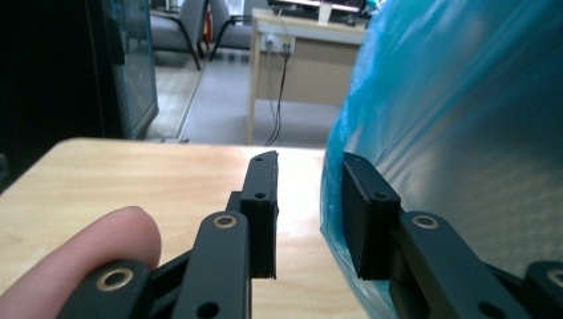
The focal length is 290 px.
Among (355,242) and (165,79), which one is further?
(165,79)

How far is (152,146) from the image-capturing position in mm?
422

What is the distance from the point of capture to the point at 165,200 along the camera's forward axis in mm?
328

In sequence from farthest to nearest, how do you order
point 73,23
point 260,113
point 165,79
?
point 165,79
point 260,113
point 73,23

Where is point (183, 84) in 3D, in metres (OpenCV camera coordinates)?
(-0.885, -0.685, 2.640)

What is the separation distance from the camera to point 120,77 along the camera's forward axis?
1.228 metres

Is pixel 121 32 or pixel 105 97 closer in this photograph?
pixel 105 97

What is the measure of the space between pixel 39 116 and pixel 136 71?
54.4cm

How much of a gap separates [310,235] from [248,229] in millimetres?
249

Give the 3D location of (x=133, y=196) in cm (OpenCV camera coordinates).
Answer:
(-16.8, 4.3, 32.8)

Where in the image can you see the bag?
(466, 133)

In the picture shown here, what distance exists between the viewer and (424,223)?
7.1 cm

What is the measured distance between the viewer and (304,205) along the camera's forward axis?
13.82 inches

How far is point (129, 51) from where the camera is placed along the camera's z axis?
1.365 m

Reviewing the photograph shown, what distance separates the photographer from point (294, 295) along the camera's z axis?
0.808 feet

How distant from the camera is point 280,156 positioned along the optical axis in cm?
44.3

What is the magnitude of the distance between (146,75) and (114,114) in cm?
52.1

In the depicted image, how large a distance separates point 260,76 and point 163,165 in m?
1.208
